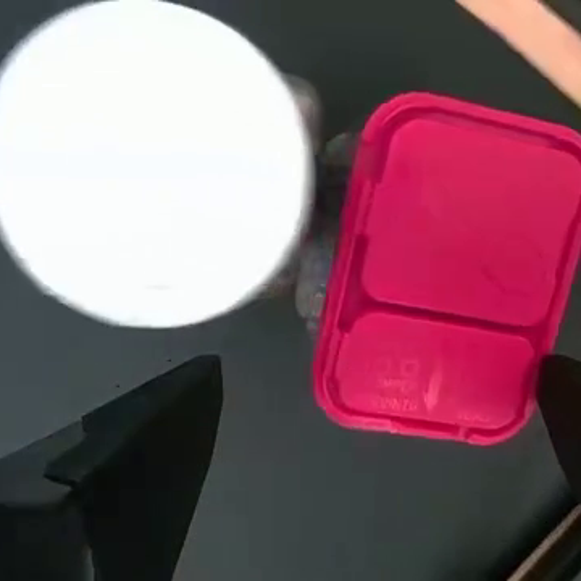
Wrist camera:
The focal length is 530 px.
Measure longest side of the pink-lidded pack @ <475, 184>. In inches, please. Somewhere around 2.6 in.
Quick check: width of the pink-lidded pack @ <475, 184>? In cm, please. It's about 4.7 cm across.
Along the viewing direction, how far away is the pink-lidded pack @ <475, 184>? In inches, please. That's 3.9 in.
